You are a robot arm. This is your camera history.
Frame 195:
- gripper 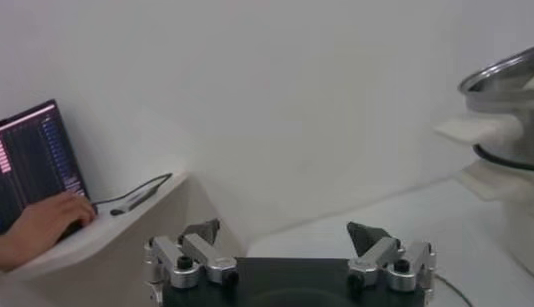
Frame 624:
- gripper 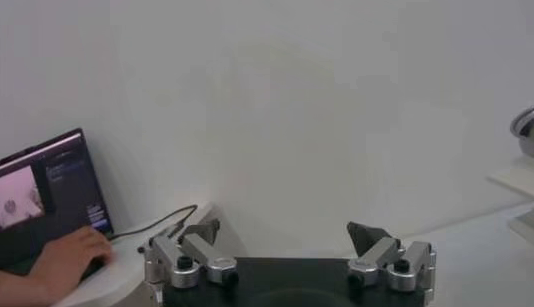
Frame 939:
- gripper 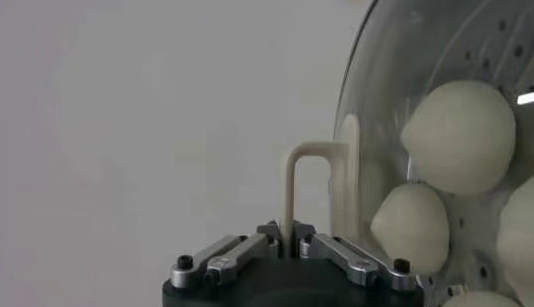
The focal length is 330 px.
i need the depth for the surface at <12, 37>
52.9 cm
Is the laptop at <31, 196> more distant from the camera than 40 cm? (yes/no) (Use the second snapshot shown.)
yes
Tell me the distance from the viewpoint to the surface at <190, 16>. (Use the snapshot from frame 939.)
55.0 cm
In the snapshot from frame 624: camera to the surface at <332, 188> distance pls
66.9 cm
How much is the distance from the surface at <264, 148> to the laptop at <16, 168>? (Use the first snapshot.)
57.1 cm
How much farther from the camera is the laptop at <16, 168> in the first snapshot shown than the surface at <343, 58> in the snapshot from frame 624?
13.2 cm
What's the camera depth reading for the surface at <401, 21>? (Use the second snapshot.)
59.2 cm
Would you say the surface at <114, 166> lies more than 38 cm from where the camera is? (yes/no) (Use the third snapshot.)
yes
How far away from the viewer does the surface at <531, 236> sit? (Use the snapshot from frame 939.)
12.6 cm
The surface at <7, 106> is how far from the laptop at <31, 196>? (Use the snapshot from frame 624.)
21.8 cm
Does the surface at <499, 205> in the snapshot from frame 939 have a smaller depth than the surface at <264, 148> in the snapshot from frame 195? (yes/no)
yes
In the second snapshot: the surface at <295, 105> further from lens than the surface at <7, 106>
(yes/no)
no
